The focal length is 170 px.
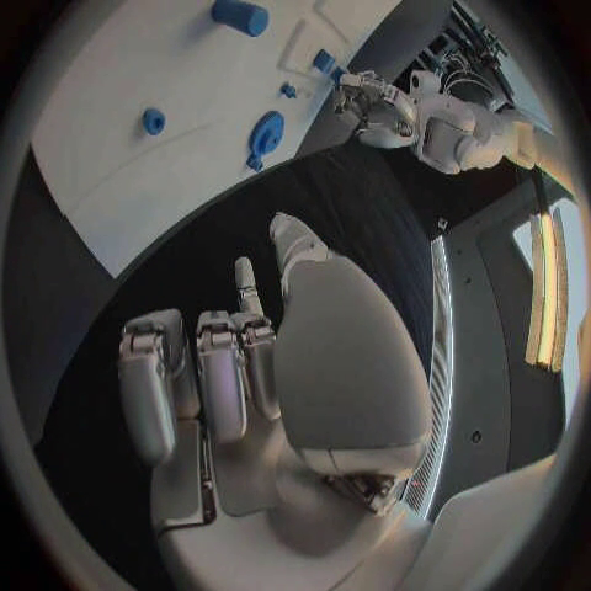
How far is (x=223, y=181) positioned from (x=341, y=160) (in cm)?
138.0

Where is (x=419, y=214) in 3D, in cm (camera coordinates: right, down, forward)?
(206.0, -104.6, 208.3)

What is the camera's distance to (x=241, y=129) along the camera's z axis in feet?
0.524

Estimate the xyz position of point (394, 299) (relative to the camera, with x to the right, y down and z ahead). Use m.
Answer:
(0.769, 0.025, 1.097)

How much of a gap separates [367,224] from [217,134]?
1226 millimetres

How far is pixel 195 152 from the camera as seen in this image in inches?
5.13

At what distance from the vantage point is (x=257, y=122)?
0.557ft

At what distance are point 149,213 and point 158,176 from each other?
0.126 feet

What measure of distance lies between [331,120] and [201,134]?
1.184ft

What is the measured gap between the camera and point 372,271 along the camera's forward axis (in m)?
1.017

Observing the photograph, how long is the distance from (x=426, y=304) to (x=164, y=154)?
209.8 cm

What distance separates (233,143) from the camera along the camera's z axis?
0.551ft

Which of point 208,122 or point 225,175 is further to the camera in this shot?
point 225,175

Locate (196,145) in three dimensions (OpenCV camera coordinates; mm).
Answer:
(-97, -123, 126)

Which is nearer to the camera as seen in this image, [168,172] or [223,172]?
[168,172]

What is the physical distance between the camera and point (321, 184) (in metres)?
0.948

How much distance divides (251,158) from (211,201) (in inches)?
3.26

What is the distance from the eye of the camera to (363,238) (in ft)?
3.460

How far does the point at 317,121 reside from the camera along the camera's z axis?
0.282 m

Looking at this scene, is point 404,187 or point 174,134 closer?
point 174,134

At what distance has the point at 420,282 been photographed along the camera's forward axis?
147.9cm

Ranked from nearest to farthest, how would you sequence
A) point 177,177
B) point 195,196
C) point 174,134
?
1. point 174,134
2. point 177,177
3. point 195,196

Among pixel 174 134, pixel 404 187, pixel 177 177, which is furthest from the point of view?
pixel 404 187
